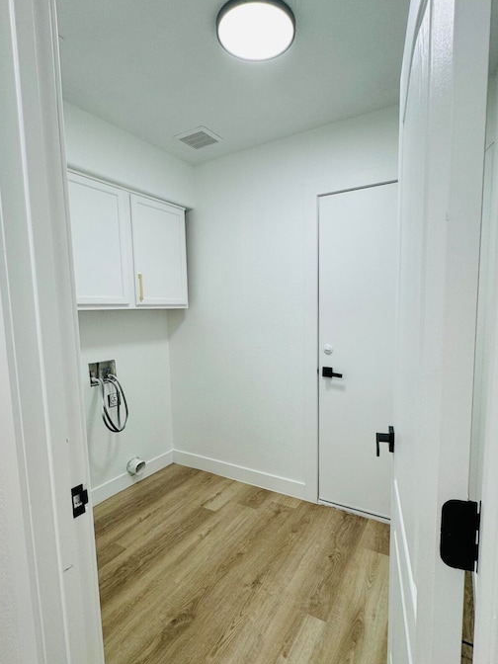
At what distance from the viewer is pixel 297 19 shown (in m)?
1.39

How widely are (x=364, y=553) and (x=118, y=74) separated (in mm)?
2834

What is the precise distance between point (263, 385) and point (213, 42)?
77.5 inches

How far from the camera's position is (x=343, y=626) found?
1385 mm

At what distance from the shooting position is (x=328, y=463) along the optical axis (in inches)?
89.0

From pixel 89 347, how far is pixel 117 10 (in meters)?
1.80

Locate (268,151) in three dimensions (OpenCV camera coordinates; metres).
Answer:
(0.14, -1.26, 2.38)

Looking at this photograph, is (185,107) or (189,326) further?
(189,326)

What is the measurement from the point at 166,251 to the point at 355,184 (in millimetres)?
1421

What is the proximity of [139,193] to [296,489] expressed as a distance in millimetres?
2397

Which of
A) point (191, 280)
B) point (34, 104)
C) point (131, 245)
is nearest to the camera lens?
point (34, 104)

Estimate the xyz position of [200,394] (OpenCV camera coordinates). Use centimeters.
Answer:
(-42, 55, 286)

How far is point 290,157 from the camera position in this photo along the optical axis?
2294 millimetres

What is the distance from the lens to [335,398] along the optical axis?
7.29 feet

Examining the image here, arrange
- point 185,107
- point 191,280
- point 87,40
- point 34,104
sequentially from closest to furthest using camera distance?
1. point 34,104
2. point 87,40
3. point 185,107
4. point 191,280

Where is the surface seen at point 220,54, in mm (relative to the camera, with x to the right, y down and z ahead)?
(-124, -1251, 1565)

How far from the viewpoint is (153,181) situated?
243 cm

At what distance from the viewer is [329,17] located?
1.38 meters

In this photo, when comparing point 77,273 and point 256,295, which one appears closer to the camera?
point 77,273

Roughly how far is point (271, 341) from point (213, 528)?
1.30 metres

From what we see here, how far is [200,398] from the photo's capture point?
9.37 ft

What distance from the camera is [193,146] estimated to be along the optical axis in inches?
95.7

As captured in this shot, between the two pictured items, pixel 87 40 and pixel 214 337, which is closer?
pixel 87 40
